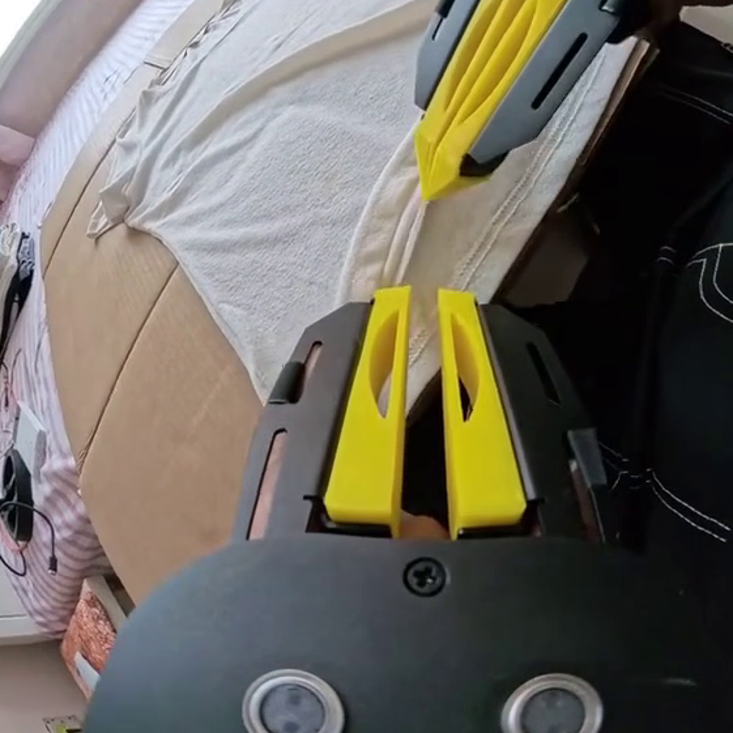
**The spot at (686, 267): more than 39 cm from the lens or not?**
no

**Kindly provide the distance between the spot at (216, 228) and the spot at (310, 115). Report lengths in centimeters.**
They're about 14.9 cm apart.

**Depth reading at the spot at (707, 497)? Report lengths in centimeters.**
The depth is 15.1 cm.

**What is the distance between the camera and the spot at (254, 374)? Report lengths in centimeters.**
It's roughly 29.7 cm from the lens.

